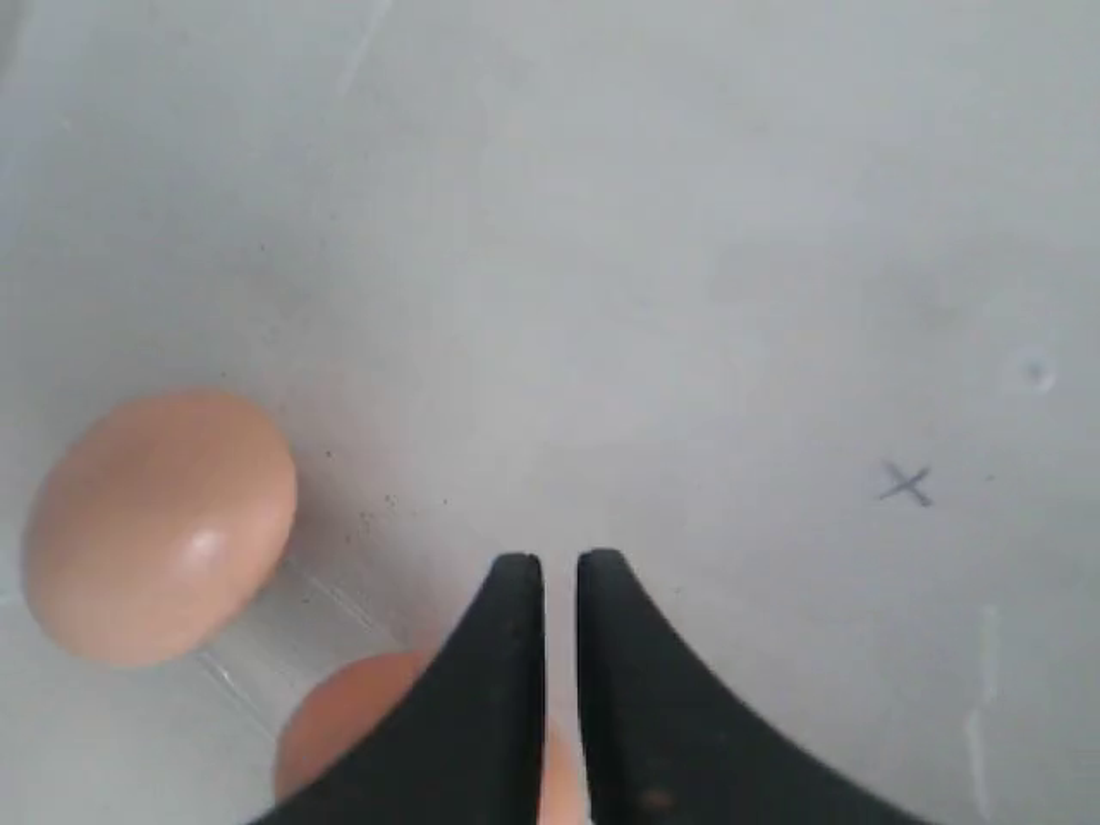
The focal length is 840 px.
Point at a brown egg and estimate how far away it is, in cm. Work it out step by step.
Location: (162, 516)
Endpoints: (77, 444), (241, 608)
Apparent span = √((241 - 77)² + (608 - 444)²) = 232 px
Actual span ≈ 4.2 cm
Depth = focal length × actual span / apparent span = 840 × 4.2 / 232 = 15.2 cm
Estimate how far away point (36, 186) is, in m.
0.19
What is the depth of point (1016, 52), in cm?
13.2
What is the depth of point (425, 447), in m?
0.17
